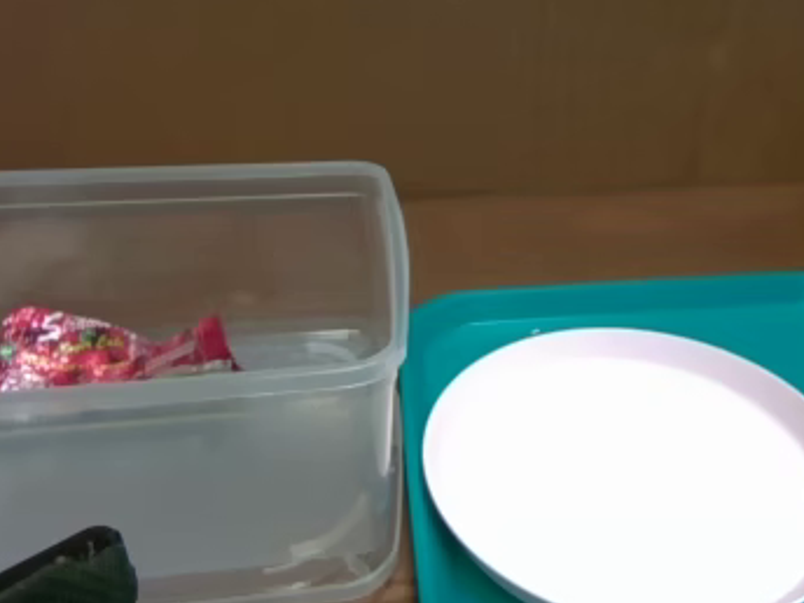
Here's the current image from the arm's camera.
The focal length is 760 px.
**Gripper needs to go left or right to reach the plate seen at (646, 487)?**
right

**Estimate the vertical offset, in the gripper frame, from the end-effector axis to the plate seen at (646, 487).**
148 millimetres down

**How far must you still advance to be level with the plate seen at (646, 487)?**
193 millimetres

